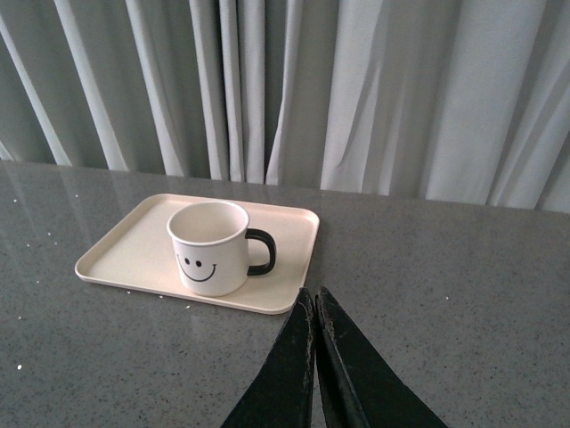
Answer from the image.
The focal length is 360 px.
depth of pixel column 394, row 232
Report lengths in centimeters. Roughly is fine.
55 cm

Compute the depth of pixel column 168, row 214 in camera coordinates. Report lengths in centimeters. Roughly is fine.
59 cm

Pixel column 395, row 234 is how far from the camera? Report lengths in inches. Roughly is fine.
22 in

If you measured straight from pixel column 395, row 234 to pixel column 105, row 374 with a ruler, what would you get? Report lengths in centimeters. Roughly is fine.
42 cm

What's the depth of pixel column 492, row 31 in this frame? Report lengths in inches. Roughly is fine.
18 in

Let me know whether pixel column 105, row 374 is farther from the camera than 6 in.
yep

